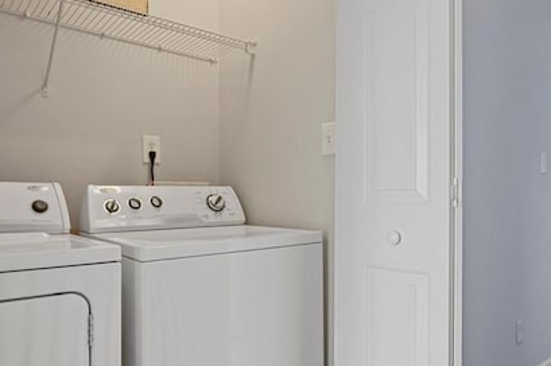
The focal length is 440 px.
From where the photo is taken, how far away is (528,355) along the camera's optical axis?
88.1 inches

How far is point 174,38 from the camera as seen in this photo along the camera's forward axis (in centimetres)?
197

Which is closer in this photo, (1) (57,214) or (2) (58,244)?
(2) (58,244)

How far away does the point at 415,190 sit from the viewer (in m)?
1.23

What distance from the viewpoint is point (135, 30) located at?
187 centimetres

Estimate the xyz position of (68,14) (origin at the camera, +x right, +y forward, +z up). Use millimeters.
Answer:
(-793, 1710, 644)

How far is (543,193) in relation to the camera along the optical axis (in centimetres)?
243

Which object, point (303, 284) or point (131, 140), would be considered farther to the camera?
point (131, 140)

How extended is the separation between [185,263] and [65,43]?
109 centimetres

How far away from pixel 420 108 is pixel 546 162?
1663 millimetres

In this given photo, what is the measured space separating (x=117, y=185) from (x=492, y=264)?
5.55 feet

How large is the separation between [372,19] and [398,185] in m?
0.52

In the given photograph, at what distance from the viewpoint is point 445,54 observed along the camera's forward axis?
118 centimetres

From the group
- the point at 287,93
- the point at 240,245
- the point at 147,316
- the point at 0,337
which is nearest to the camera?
the point at 0,337

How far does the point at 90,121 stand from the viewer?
1786 mm

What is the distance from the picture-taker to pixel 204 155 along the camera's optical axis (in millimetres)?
2117

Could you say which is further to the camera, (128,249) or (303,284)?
(303,284)

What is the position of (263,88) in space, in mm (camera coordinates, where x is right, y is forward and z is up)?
(-52, 1912, 407)

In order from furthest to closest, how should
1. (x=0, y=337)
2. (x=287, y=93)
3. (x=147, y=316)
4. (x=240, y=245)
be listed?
1. (x=287, y=93)
2. (x=240, y=245)
3. (x=147, y=316)
4. (x=0, y=337)

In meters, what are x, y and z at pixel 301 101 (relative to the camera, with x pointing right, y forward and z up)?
(0.10, 1.74, 0.32)

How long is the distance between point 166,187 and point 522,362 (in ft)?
6.39

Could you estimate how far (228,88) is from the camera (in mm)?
2113

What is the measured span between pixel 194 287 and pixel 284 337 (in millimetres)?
398
